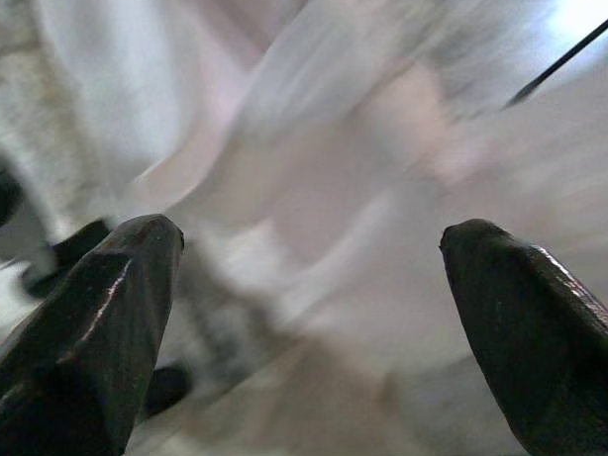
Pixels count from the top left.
**In three-dimensional space, how far apart are pixel (x=135, y=250) and pixel (x=495, y=285)? No need to be exact.**
7 cm.

**Distance, pixel (x=474, y=322) to pixel (x=516, y=248)? No need to be exact.**
2 cm.

**Give me the range from the camera to pixel (x=153, y=334). No need to be exact.**
8 cm.

**What's the range from the camera to pixel (x=495, y=285)? No need to be exact.**
8 cm.

**the depth at pixel (x=78, y=288)? No need to be exact.**
7 cm.

**What is the depth value of pixel (x=92, y=290)? No need to be exact.**
6 cm.

**Depth to pixel (x=135, y=250), please. No need to be exact.**
8 cm.

**I want to know how far pixel (x=474, y=322) is from the camera. No need to be exact.**
8 cm.

